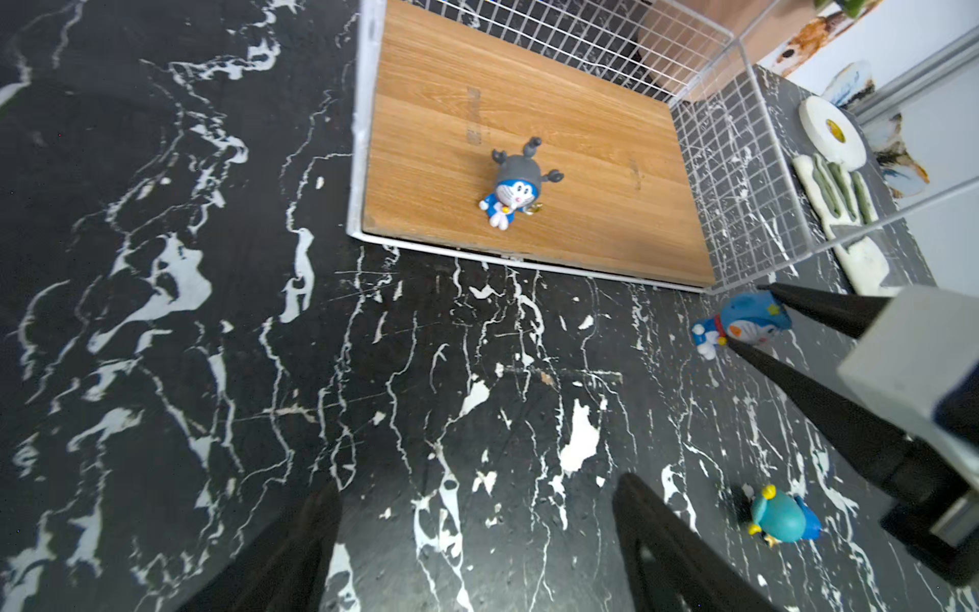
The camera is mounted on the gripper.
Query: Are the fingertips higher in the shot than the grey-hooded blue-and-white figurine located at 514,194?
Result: no
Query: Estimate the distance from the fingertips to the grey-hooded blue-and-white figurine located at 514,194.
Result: 5.9 in
